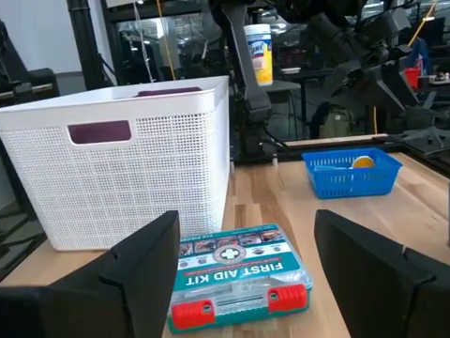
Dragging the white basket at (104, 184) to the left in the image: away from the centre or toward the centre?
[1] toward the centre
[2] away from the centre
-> [2]
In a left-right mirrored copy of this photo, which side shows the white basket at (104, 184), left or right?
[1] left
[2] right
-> [2]
